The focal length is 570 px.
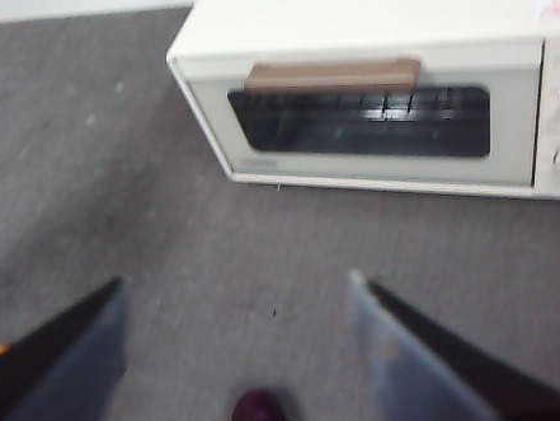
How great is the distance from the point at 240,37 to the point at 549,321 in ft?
1.106

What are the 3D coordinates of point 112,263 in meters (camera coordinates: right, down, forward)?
(-0.185, 0.059, 0.626)

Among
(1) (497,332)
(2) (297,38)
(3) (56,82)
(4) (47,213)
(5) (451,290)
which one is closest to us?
(2) (297,38)

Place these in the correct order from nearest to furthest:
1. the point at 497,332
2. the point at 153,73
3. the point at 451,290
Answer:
the point at 497,332 < the point at 451,290 < the point at 153,73

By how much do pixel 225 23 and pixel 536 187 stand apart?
11.95 inches

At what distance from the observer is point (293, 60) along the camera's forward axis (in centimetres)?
45.1

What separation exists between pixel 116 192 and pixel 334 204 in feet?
0.899

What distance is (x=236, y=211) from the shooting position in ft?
2.051

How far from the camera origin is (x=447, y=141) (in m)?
0.498

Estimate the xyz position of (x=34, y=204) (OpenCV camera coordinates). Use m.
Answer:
(-0.312, -0.008, 0.716)

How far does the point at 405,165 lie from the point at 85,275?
0.361 meters

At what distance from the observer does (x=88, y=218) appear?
677 millimetres

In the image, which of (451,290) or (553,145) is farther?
(451,290)

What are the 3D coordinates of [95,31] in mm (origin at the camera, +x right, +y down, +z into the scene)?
(-309, -301, 935)

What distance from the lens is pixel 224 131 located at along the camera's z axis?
566 mm

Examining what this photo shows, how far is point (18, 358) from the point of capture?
0.089 meters

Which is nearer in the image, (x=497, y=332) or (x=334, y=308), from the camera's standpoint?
(x=497, y=332)

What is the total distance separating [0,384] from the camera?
0.081m

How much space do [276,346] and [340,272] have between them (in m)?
0.092

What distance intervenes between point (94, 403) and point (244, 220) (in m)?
0.508

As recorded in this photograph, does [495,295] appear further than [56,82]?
No

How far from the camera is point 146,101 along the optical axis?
78.3 cm

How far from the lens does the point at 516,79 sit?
41.7cm
